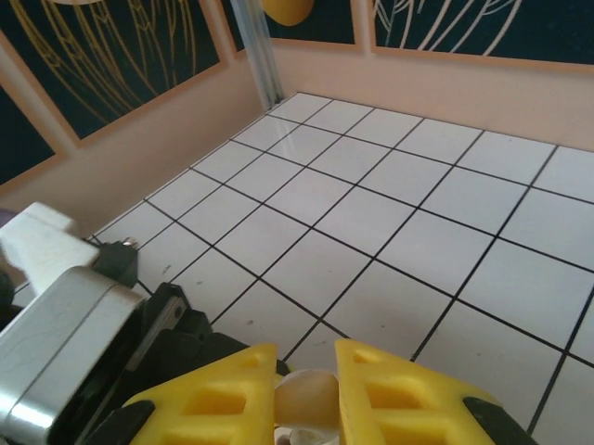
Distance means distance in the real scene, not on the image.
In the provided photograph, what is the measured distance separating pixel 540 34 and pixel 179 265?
54.0 centimetres

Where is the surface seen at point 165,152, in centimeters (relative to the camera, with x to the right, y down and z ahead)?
(-25.6, -14.4, 71.3)

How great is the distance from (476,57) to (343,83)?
0.254 metres

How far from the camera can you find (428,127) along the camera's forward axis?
0.598 m

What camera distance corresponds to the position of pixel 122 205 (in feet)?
2.176

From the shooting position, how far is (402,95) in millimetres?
626

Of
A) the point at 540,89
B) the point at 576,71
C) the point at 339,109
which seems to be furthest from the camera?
the point at 339,109

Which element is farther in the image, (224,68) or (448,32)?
(224,68)

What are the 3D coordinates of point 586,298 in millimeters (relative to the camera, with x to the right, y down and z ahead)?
(276, 68, 346)

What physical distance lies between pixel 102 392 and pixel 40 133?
585mm

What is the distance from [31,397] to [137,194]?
25.53 inches

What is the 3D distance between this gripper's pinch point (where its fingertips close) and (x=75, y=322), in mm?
61

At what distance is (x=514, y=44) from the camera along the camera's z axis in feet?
1.521

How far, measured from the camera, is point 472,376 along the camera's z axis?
31.9 centimetres

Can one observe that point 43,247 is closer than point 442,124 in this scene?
Yes

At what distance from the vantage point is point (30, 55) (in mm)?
518

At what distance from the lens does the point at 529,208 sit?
43.6 centimetres

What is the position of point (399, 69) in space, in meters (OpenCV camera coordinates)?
(0.169, -0.257, 0.600)

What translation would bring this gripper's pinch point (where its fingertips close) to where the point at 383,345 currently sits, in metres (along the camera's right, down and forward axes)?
(0.083, 0.082, 0.264)

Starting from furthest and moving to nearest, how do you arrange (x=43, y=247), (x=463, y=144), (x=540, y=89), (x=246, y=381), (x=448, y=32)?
1. (x=463, y=144)
2. (x=448, y=32)
3. (x=540, y=89)
4. (x=43, y=247)
5. (x=246, y=381)

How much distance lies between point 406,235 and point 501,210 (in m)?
0.119

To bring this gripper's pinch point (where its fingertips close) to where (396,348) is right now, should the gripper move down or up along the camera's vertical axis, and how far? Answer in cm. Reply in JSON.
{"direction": "down", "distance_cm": 8.3}

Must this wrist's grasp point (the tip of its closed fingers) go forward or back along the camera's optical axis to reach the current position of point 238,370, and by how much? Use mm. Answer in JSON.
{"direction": "back", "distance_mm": 18}

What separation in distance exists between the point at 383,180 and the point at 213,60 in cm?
43.6

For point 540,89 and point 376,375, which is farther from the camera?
point 540,89

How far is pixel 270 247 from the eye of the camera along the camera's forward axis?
485 millimetres

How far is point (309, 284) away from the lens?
1.409ft
